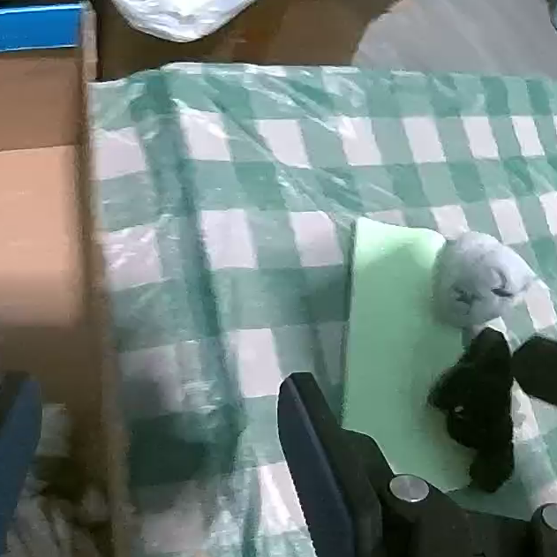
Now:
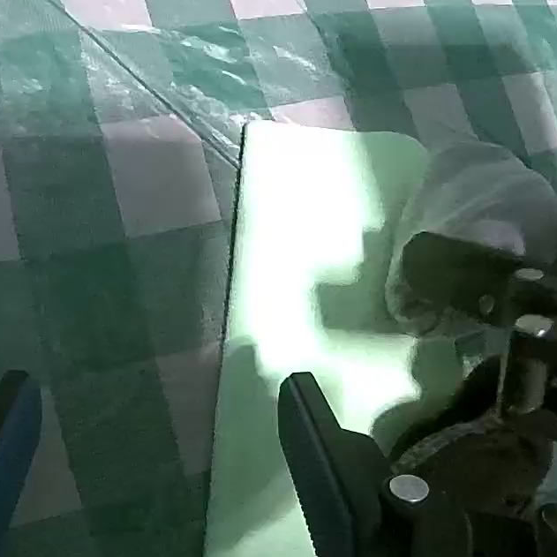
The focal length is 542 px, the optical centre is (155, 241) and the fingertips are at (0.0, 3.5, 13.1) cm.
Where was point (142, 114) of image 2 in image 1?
[308, 209]
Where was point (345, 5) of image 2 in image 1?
[402, 160]
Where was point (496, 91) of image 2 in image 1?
[485, 209]
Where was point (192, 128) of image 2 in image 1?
[331, 219]
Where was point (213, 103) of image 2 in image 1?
[339, 207]
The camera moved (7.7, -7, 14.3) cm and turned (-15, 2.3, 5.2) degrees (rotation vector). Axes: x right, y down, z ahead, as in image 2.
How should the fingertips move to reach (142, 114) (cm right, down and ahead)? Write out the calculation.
In image 1: (308, 209)
Lens distortion: small
Without the rotation = (308, 209) rotated by (15, -2.3, -5.2) degrees = (282, 48)
Parallax in x = 282 - 142 = 140 px
Pixels from centre = 282 - 155 = 127 px
Depth = (focal length · move right - pixels from centre · move ahead) / parallax = (542 · 7.7 - 127 · 14.3) / 140 = (4173.4 - 1816.1) / 140 = 2357.3 / 140 = 16.8 cm
Right of the camera = (x - centre x) · depth / focal length = (142 - 155) · 16.8 / 542 = -0.4 cm
Down from the camera = (y - centre y) · depth / focal length = (114 - 241) · 16.8 / 542 = -3.9 cm
From the fingertips = (right, down, depth) - fingertips = (-0.4, -3.9, 16.8) - (0.0, 3.5, 13.1) = (-0.4, -7.4, 3.7) cm
Between the fingers? no
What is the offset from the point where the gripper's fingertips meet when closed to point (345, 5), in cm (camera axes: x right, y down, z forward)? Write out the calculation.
In image 1: (402, 160)
Lens distortion: too large to triangulate
Estimated depth ≈ 18.0 cm
Right of the camera ≈ 7.1 cm
Down from the camera ≈ -8.8 cm
From the fingertips = (right, down, depth) - fingertips = (7.1, -8.8, 18.0) - (0.0, 3.5, 13.1) = (7.1, -12.3, 4.9) cm
Between the fingers? no
